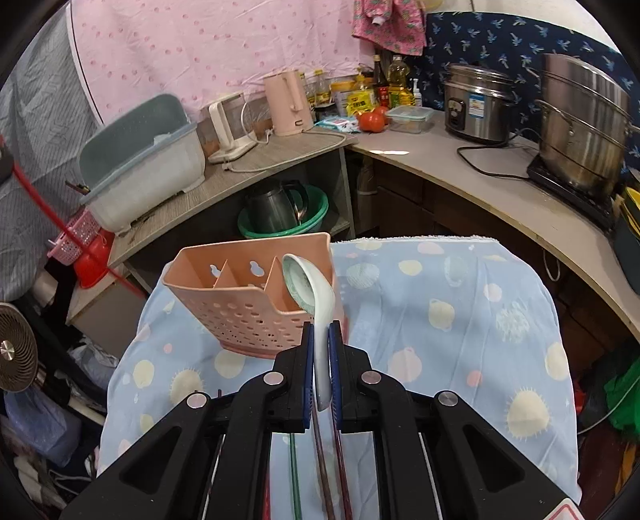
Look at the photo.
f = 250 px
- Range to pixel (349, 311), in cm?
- 33 cm.
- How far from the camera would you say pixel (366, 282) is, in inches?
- 13 in.
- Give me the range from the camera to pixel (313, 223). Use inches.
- 31 in.
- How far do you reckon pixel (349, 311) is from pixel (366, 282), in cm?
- 4 cm.
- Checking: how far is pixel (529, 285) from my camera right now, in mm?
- 265 mm.
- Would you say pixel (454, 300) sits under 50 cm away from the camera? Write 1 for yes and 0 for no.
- 1
